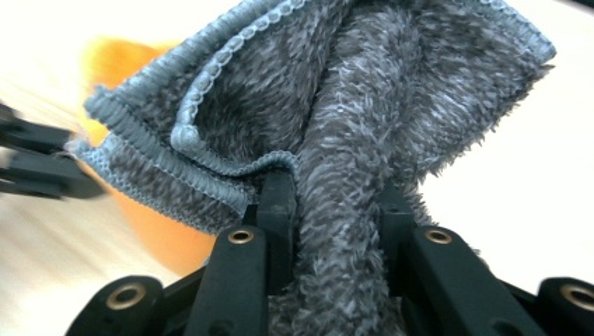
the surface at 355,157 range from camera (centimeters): 7.9
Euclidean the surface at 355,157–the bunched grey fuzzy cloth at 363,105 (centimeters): 1.5
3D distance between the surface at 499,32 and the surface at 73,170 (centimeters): 17.6
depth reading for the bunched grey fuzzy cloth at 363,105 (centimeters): 8.3
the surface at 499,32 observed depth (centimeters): 8.3
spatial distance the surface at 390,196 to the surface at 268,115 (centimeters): 4.1
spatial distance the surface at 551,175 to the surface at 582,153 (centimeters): 3.8
